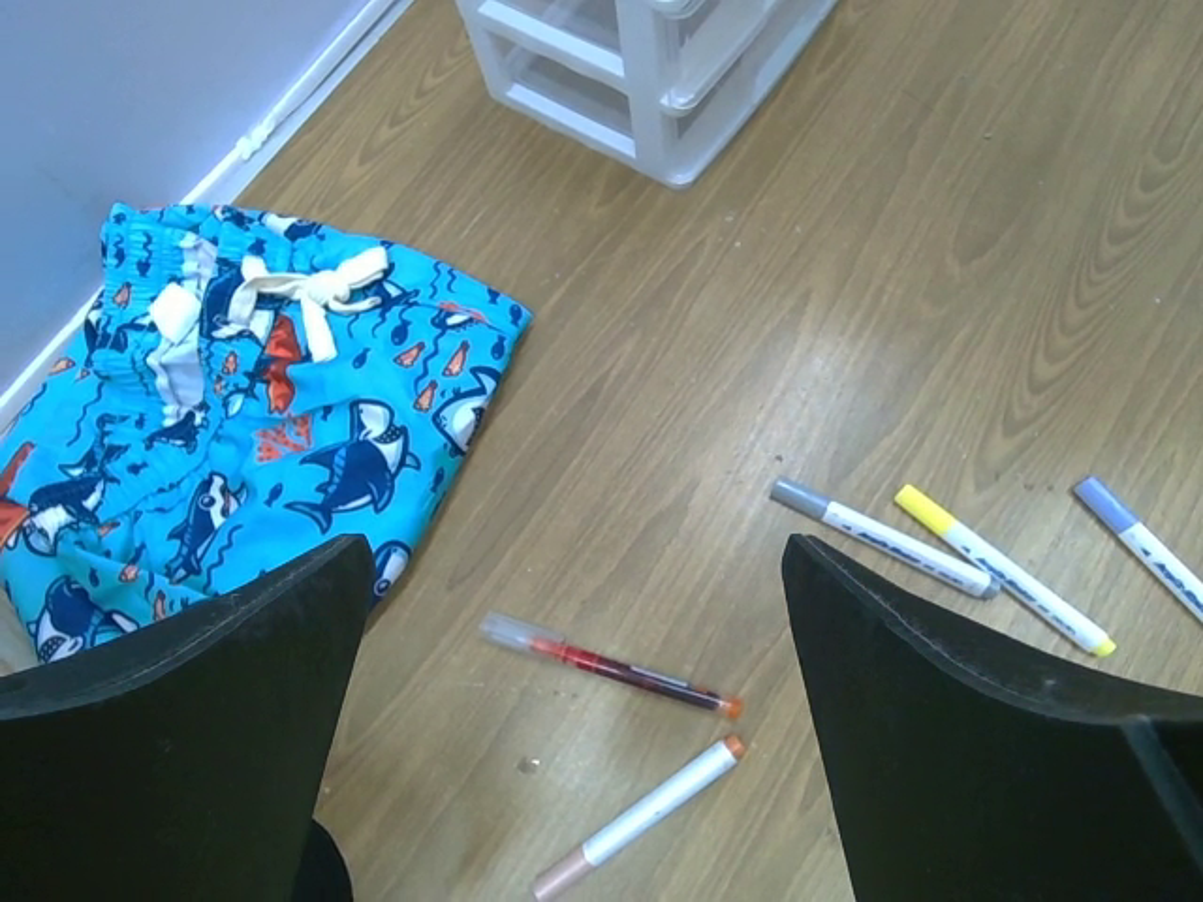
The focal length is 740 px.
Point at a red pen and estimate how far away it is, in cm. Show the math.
Location: (523, 637)
Endpoints: (481, 623), (741, 710)
Size in pixels = sqrt((741 - 481)**2 + (710 - 623)**2) = 274 px
Real size ~ 14.4 cm
Depth = focal length * real size / size in pixels = 740 * 14.4 / 274 = 38.9 cm
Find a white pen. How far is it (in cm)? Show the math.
Location: (796, 497)
Endpoints: (775, 485), (997, 592)
Size in pixels = sqrt((997 - 775)**2 + (592 - 485)**2) = 246 px
Real size ~ 12.2 cm
Depth = focal length * real size / size in pixels = 740 * 12.2 / 246 = 36.7 cm
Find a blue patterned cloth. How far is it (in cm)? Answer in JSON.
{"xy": [273, 386], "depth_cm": 42.8}
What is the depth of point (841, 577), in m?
0.117
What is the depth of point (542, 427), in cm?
43.5
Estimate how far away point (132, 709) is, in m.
0.076
